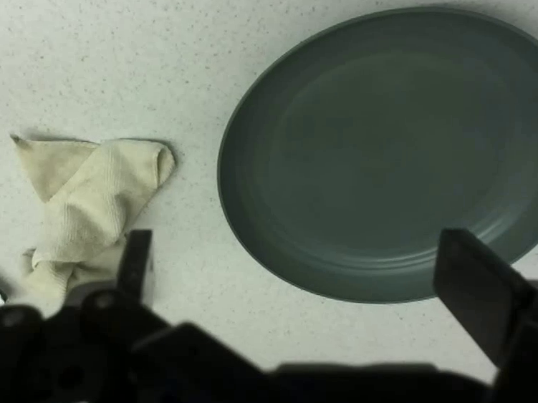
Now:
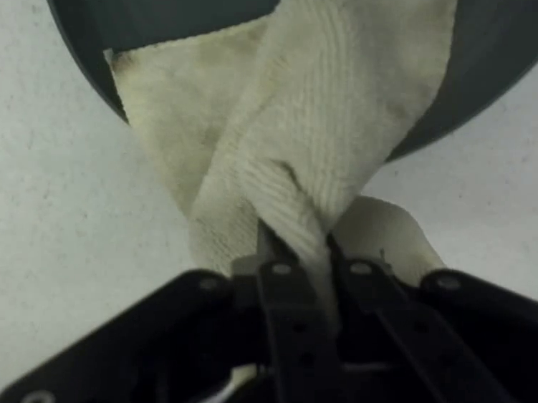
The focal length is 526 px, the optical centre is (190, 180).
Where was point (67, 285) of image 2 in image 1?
hidden
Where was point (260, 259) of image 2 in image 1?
on the gripper
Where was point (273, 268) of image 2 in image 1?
on the gripper
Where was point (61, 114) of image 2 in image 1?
[222, 251]
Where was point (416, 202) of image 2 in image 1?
hidden
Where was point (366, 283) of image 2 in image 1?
on the gripper
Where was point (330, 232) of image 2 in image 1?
on the gripper
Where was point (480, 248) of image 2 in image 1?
out of view
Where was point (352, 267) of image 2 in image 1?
on the gripper
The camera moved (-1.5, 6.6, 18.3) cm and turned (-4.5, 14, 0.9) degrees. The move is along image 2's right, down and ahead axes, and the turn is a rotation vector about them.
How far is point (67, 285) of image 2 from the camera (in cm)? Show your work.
Match in image 1: hidden, so can't triangulate
Depth: about 38.6 cm
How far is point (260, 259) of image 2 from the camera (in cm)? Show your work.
Match in image 1: it moves with the camera, so can't triangulate
Depth: about 14.4 cm
